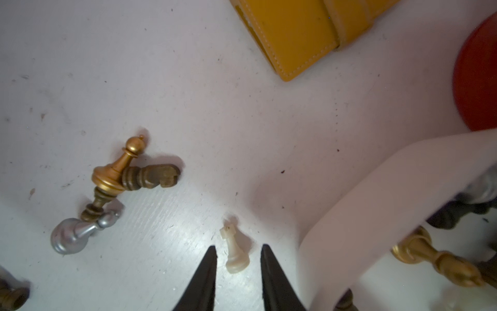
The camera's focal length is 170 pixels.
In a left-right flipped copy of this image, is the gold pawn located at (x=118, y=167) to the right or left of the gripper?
right
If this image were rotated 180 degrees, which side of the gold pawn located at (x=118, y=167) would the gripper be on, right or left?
left
